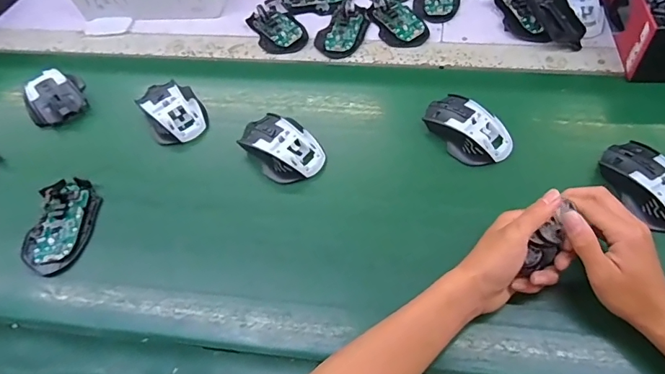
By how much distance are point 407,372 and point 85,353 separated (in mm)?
321

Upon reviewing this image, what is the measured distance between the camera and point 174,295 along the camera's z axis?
50.1 centimetres

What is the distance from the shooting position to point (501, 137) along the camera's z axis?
20.02 inches

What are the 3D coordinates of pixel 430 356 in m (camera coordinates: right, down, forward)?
(0.087, 0.146, 0.383)

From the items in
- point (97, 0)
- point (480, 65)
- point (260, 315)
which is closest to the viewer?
point (260, 315)

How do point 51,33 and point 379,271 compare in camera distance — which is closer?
point 379,271

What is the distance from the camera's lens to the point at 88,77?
0.707m

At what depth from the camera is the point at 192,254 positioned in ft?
1.720

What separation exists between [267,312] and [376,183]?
0.186m

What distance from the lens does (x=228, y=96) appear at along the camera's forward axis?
0.640 meters

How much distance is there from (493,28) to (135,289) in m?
0.581

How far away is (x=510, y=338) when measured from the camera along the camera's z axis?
1.350 feet

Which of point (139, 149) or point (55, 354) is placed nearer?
point (55, 354)

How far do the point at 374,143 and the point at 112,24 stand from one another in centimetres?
52.1

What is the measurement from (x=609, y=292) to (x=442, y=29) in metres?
0.449

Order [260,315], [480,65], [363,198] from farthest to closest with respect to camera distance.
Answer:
[480,65]
[363,198]
[260,315]

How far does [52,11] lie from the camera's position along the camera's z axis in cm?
82.9

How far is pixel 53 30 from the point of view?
794 millimetres

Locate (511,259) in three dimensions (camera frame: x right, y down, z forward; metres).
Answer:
(0.154, 0.062, 0.364)

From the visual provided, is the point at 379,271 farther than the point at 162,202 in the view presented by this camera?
No

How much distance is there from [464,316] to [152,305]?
1.056 ft

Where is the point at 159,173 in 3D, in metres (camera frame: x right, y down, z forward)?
(-0.215, -0.020, 0.593)

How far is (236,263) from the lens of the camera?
50.9cm
